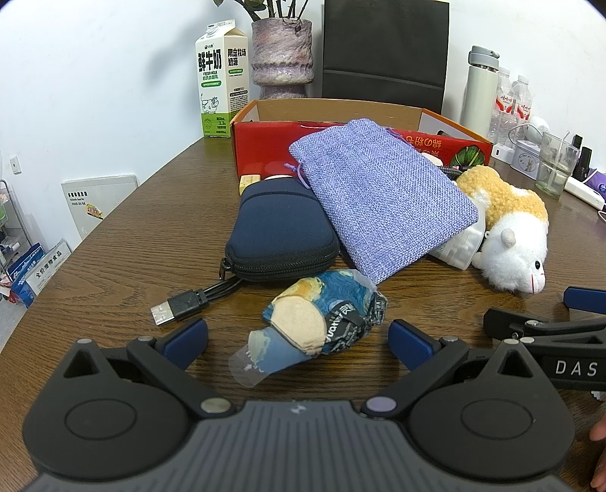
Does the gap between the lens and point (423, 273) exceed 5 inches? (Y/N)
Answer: Y
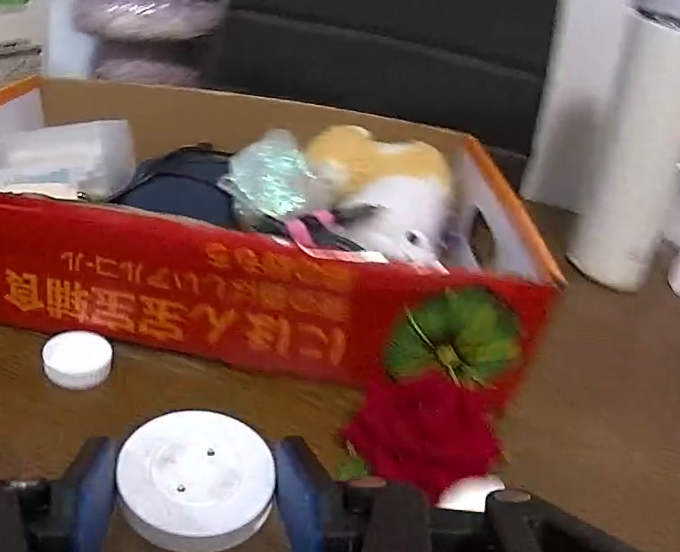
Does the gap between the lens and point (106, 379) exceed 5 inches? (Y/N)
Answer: Y
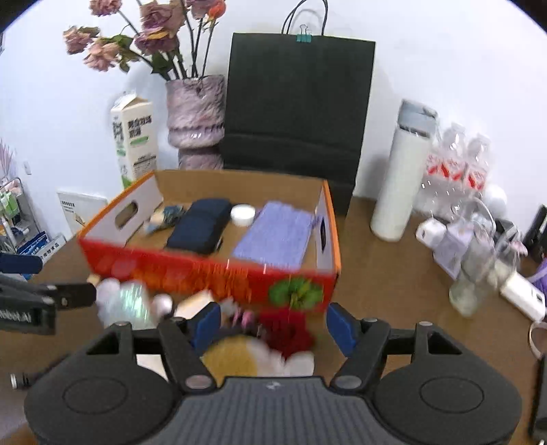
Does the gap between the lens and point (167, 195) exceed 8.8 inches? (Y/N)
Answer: Y
